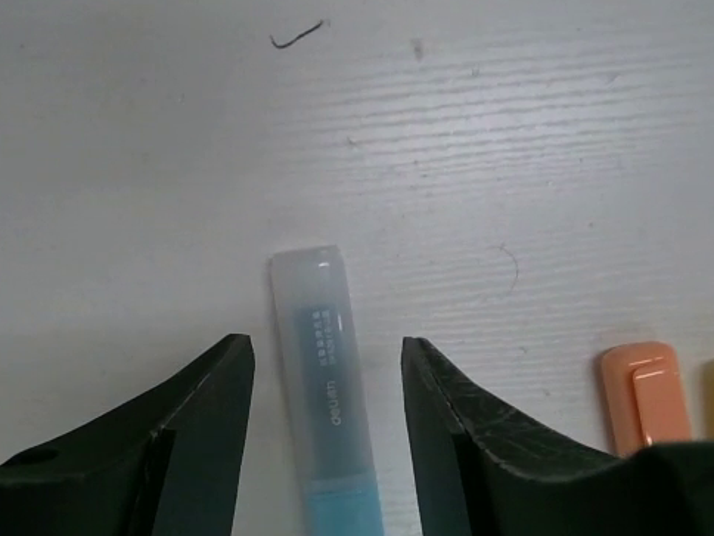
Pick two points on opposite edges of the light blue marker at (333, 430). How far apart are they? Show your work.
Real size ~ 2.4 cm
Edges: (294, 436), (367, 425)
Size in the image = sqrt((367 - 294)**2 + (436 - 425)**2) = 74 px
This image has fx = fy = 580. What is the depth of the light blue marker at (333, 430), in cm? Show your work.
Distance from the camera = focal length * real size / size in the image = 580 * 2.4 / 74 = 18.8 cm
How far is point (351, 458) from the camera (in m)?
0.182
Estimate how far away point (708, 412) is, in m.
0.196
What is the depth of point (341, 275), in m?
0.189
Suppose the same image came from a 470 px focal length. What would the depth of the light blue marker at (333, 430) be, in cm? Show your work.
Distance from the camera = focal length * real size / size in the image = 470 * 2.4 / 74 = 15.2 cm
